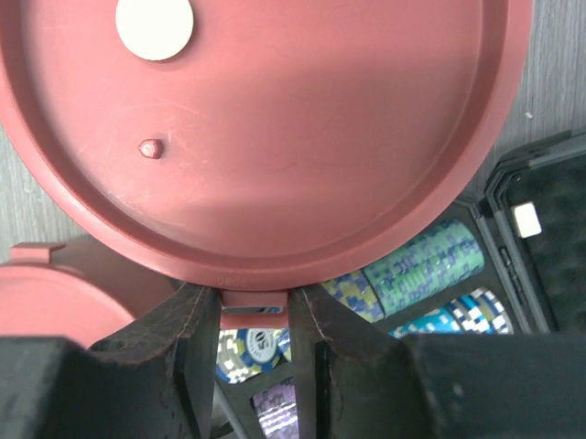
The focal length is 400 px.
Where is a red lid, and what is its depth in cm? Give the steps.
Location: (321, 110)
Opposite edges: (14, 144), (492, 144)
Apparent size = 492 - 14 = 478 px
Physical size: about 13.1 cm
Depth = focal length * physical size / apparent size = 400 * 13.1 / 478 = 11.0 cm
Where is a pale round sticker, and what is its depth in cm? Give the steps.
Location: (154, 22)
Opposite edges: (117, 30), (191, 30)
Apparent size = 191 - 117 = 74 px
Physical size: about 2.0 cm
Depth = focal length * physical size / apparent size = 400 * 2.0 / 74 = 10.8 cm
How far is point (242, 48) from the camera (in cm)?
11.2
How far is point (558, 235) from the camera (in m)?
0.246
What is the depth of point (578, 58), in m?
0.286
